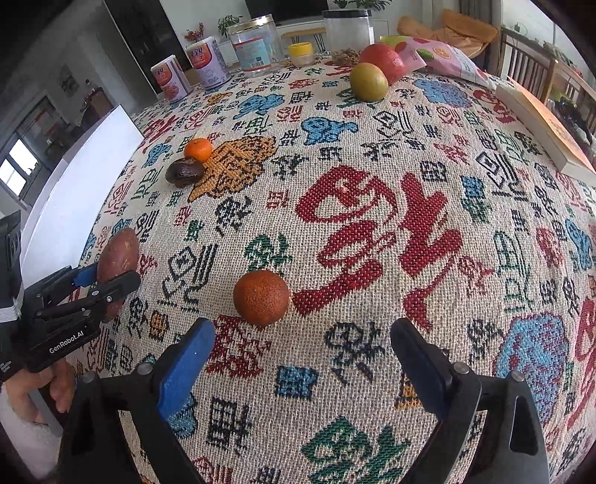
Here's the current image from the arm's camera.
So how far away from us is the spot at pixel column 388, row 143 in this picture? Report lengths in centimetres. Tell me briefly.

Estimated at 17.5 cm.

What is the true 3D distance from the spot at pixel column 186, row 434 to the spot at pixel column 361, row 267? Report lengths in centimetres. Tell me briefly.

I get 16.9 cm.

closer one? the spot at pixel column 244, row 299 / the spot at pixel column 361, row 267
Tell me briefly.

Going with the spot at pixel column 244, row 299.

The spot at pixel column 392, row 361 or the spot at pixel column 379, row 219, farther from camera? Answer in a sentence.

The spot at pixel column 379, row 219 is the farther one.

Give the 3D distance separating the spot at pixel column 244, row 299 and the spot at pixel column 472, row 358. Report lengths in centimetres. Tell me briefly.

approx 13.9 cm

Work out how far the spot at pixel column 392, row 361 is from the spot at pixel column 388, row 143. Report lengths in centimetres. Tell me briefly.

Roughly 17.3 cm.

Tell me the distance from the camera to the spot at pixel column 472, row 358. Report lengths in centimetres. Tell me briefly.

Close to 9.9 cm.

